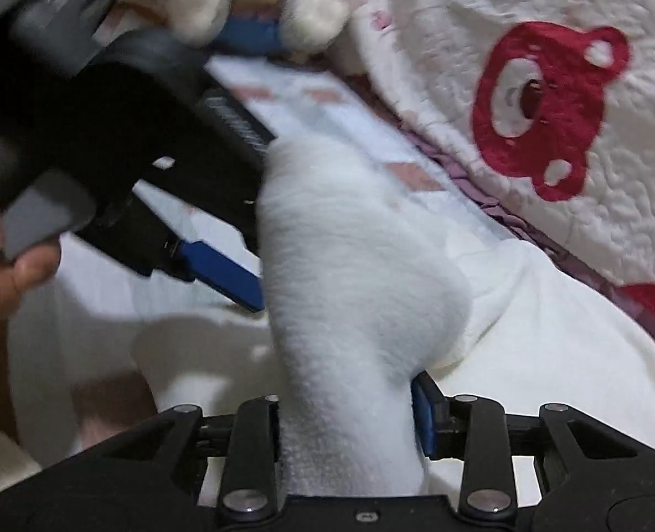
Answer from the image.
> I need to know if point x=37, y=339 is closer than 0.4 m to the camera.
Yep.
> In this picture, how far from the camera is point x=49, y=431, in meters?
0.180 m.
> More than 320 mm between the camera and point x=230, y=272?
Nope.
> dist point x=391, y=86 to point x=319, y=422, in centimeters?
65.8 cm.
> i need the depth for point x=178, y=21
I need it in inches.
22.4 in.
